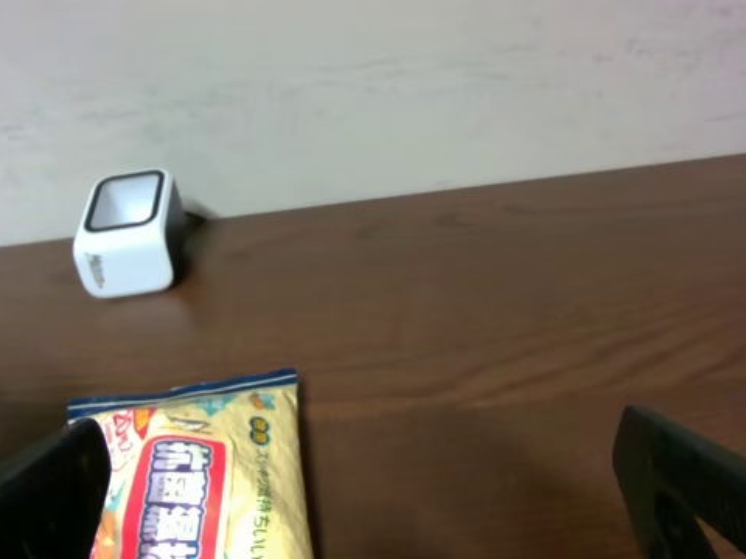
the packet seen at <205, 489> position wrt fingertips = Left by 6.8 centimeters, down by 11.6 centimeters, forward by 9.9 centimeters
